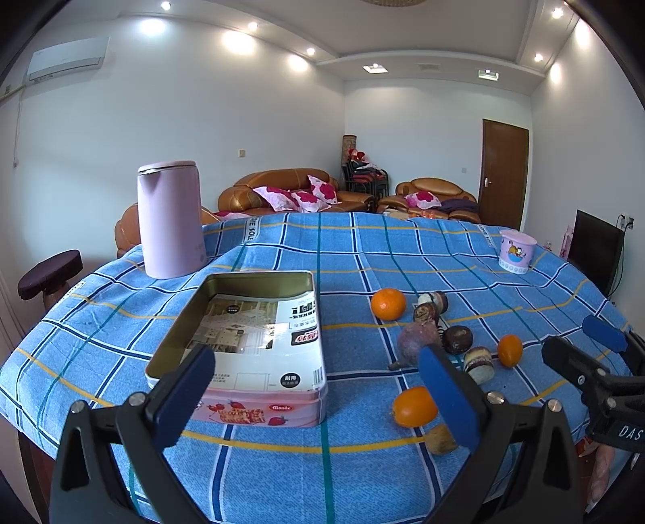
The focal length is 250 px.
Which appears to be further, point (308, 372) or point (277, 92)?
point (277, 92)

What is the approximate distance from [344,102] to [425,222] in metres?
4.65

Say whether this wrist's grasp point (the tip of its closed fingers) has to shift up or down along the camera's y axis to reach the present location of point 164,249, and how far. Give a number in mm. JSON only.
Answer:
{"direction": "up", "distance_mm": 83}

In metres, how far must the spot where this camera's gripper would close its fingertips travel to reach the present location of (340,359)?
0.13

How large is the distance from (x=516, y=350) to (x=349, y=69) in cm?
475.2

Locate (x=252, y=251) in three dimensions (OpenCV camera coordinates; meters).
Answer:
(-0.124, -0.047, 0.476)

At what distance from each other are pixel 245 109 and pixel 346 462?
3.16 m

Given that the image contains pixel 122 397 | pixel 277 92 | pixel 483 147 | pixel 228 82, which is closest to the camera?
pixel 122 397

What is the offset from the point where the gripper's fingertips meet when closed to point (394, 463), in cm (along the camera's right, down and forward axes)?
(5.9, 10.4, 0.6)

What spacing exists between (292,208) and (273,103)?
5.415ft

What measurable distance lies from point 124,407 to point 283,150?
3.50 metres

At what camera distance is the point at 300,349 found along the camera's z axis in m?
0.26

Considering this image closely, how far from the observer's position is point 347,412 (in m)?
0.18

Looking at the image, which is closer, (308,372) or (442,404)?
(442,404)

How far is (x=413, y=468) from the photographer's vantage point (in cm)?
12.9

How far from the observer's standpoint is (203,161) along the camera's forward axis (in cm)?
215.9

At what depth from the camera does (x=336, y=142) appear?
13.206 feet

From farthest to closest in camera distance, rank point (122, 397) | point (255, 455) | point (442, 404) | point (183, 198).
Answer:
point (183, 198)
point (122, 397)
point (255, 455)
point (442, 404)

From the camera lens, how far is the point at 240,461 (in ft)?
0.45

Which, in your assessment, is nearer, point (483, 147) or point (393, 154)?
point (483, 147)

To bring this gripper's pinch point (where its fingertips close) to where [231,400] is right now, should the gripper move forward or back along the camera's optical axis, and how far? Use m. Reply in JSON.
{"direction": "forward", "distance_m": 0.024}

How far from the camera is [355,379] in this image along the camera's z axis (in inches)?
8.64

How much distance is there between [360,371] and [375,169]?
415.4 cm

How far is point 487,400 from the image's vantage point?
0.06 metres

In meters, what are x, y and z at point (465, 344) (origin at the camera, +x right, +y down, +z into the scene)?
(0.167, 0.076, 0.230)

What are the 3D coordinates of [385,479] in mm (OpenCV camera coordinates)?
(49, 142, 123)

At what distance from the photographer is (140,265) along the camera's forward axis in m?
0.42
